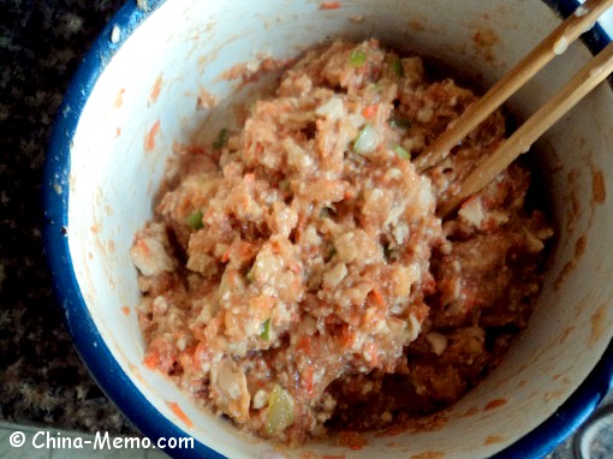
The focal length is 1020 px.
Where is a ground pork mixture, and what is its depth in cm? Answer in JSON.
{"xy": [335, 252], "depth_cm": 33.8}
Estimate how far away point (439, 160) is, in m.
0.357
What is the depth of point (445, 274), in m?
0.346
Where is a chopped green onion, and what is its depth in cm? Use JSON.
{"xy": [279, 411], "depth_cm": 33.3}
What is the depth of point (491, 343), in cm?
35.5
